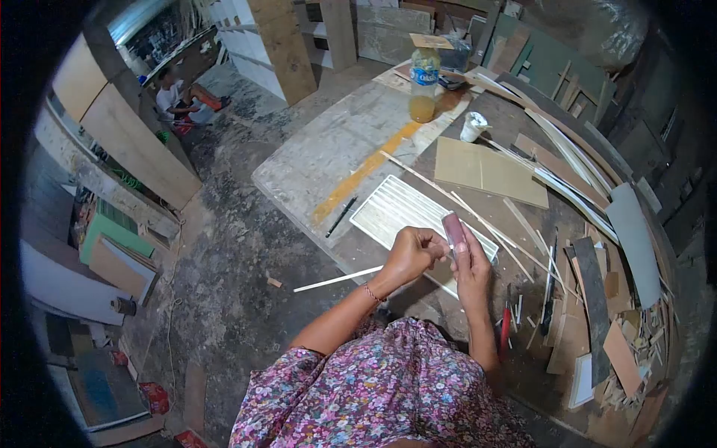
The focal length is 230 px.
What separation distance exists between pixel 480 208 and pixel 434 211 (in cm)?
13.3

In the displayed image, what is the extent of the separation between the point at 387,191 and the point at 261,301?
129.3cm

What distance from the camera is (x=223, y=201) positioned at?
70.10 inches

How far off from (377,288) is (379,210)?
11.13 inches

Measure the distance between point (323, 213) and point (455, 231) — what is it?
40.5 cm

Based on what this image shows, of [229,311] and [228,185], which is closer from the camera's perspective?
[229,311]

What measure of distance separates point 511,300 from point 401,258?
1.183 feet

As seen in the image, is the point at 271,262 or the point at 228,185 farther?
the point at 228,185

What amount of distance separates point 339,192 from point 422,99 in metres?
0.429

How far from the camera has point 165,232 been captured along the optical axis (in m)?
1.690

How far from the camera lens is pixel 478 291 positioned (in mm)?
287

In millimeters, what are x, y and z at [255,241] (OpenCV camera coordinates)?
(-874, 72, 1582)

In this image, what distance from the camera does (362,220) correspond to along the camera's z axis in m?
0.554

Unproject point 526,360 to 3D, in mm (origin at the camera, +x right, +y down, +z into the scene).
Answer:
(382, 316, 401)

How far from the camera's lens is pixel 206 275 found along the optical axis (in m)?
1.541

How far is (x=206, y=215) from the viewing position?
1.748 metres

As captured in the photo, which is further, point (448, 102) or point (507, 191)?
point (448, 102)

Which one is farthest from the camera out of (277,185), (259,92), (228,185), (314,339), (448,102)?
(259,92)

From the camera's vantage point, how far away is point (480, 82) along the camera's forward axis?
2.555 feet

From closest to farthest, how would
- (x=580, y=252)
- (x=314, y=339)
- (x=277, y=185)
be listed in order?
1. (x=314, y=339)
2. (x=580, y=252)
3. (x=277, y=185)

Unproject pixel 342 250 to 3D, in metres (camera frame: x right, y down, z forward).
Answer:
(-0.069, 0.045, 0.539)

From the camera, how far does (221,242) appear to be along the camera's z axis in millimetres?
1618

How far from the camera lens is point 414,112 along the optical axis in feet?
2.372
